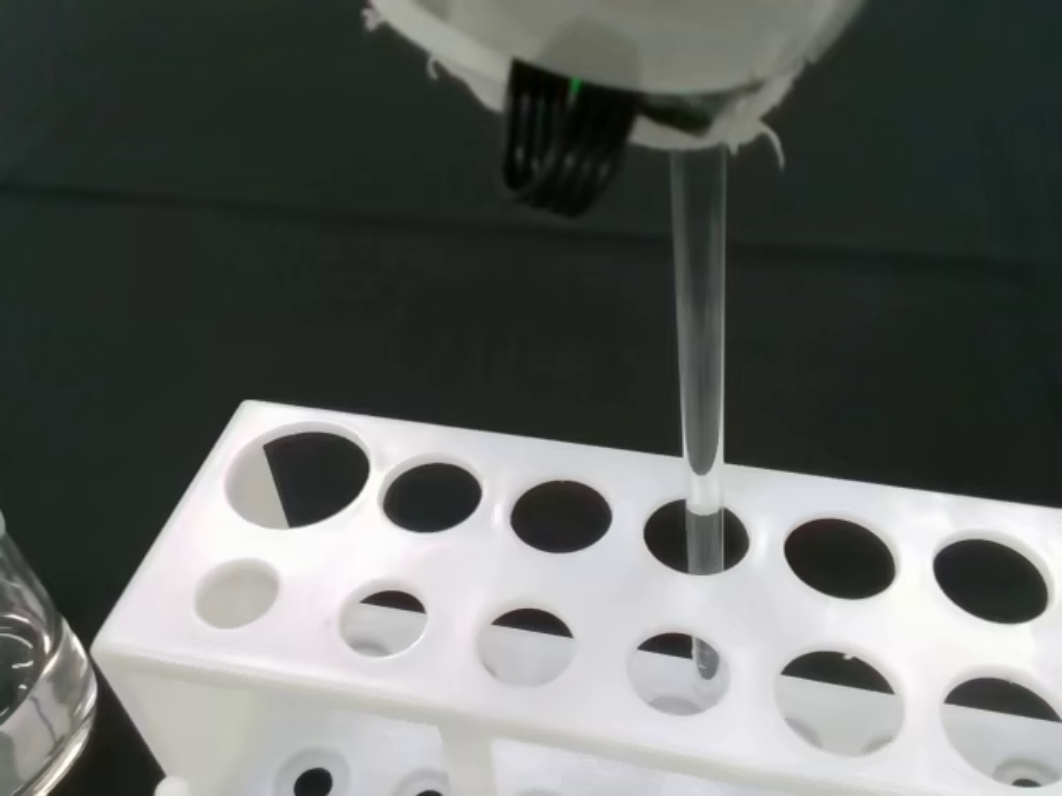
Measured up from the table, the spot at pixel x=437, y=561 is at 89 millimeters.
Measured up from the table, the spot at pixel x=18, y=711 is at 33 millimeters.
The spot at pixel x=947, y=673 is 90 millimeters above the table.
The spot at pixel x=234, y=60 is 0 millimeters above the table.
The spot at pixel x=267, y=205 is 0 millimeters above the table.
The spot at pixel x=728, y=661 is 89 millimeters above the table.
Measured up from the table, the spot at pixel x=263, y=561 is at 89 millimeters.
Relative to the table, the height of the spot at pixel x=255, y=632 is 89 millimeters.
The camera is 258 millimeters above the table.
